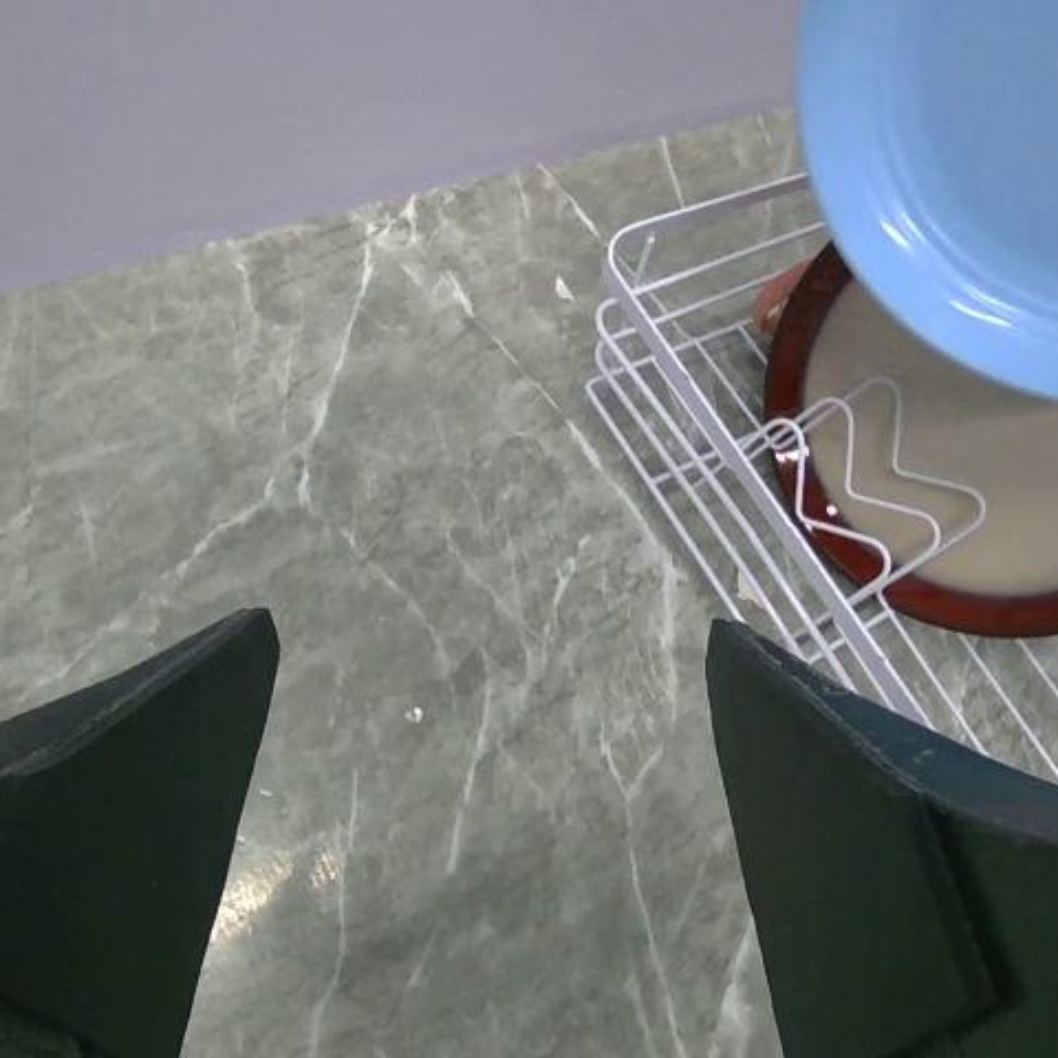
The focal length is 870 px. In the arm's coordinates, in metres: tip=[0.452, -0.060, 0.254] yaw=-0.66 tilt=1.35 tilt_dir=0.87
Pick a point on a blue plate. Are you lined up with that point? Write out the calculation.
Blue plate: pixel (1019, 159)
Going straight down, the gripper lands at: (407, 829)
Offset right in the image ≈ 0.161 m
Offset up in the image ≈ 0.171 m
Image right, in the arm's axes = (cos(yaw), sin(yaw)) = (cos(-0.66), sin(-0.66)) = (0.790, -0.613)
Image up, in the arm's axes = (-sin(yaw), cos(yaw)) = (0.613, 0.790)
Move = offset right × image right + offset up × image up = 0.161 × (0.790, -0.613) + 0.171 × (0.613, 0.790) = (0.232, 0.036) m
Target = tip + move = (0.452, -0.060) + (0.232, 0.036) = (0.684, -0.024) m
Distance to move = √(0.232² + 0.036²) = 0.235 m
Lined up (within 0.02 m)? 0.235 ≥ 0.02, so no
